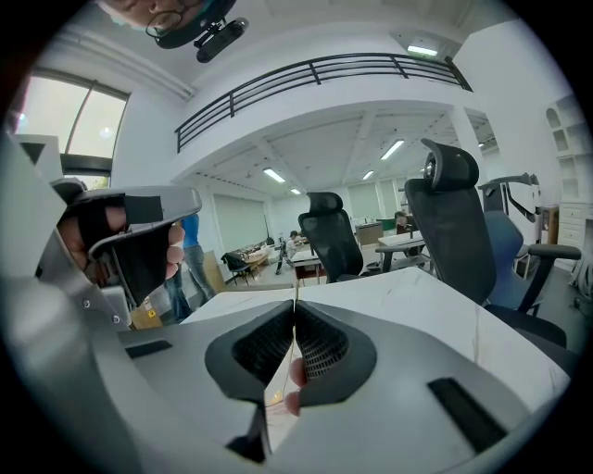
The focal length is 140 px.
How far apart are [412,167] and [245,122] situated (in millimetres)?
6512

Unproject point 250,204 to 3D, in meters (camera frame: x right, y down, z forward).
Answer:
(-1.791, -1.177, 5.190)

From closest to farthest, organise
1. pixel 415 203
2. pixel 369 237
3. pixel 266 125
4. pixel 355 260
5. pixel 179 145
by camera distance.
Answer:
pixel 415 203, pixel 355 260, pixel 266 125, pixel 179 145, pixel 369 237

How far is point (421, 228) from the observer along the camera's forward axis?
0.268 m

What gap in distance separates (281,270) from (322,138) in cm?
321.4

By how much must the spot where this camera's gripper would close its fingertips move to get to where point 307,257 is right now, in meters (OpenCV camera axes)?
(0.138, 0.246, 1.659)

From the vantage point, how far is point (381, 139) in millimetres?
2623

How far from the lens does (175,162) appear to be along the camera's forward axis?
200.9 cm

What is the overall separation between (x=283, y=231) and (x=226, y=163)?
3548 mm

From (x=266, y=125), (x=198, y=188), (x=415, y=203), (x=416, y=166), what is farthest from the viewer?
(x=416, y=166)

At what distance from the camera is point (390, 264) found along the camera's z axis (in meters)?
0.959

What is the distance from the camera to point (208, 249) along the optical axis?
2.948 meters

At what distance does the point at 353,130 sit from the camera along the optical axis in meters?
2.260

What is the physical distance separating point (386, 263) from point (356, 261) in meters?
0.271

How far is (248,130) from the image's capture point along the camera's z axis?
163.5 cm

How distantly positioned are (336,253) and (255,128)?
1.934m

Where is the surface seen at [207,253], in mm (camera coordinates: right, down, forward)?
(-1990, 416, 2773)

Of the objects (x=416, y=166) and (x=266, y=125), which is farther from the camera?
(x=416, y=166)

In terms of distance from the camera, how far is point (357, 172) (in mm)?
4870

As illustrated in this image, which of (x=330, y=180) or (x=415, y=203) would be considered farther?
(x=330, y=180)

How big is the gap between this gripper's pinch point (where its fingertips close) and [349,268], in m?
0.918

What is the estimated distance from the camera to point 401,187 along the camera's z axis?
501.0 centimetres

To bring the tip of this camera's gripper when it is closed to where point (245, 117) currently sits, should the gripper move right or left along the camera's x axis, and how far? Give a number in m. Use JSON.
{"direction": "left", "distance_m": 0.743}

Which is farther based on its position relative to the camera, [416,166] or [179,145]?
[416,166]

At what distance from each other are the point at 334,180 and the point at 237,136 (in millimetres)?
4474

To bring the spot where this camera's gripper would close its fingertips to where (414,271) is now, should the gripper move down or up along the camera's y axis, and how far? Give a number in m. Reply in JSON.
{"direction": "down", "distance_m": 0.053}

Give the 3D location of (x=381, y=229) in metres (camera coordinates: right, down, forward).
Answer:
(2.476, -0.158, 3.739)
